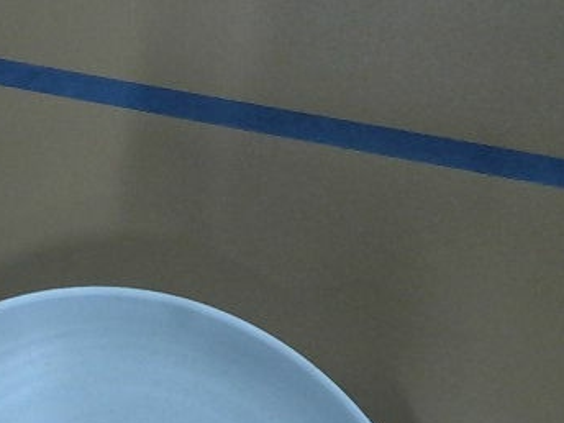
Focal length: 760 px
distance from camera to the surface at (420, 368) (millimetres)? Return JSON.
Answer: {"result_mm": 272}
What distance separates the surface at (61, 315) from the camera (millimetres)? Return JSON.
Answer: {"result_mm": 260}
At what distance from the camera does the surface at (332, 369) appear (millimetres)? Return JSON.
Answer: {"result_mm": 274}
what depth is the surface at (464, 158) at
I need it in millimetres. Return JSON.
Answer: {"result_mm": 270}
